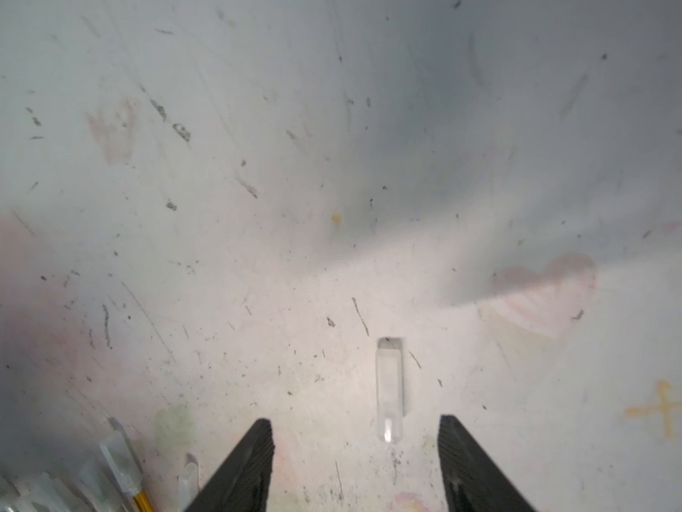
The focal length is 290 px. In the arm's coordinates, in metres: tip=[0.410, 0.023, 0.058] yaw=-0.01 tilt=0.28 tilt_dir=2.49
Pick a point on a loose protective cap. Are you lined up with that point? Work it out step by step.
Loose protective cap: pixel (389, 389)
Where the gripper would land: (371, 348)
Gap right in the image: about 0.010 m
Gap up in the image: about -0.020 m
Image right, in the arm's axes = (cos(yaw), sin(yaw)) = (cos(-0.01), sin(-0.01)) = (1.000, -0.010)
Image up, in the arm's axes = (-sin(yaw), cos(yaw)) = (0.010, 1.000)
Move = gap right * image right + gap up * image up = 0.010 * (1.000, -0.010) + (-0.020) * (0.010, 1.000) = (0.010, -0.020) m
Target = tip + move = (0.410, 0.023) + (0.010, -0.020) = (0.420, 0.003) m
Length of the move = sqrt(0.010^2 + (-0.020)^2) = 0.022 m
Lined up (within 0.02 m)? 0.022 >= 0.02, so no
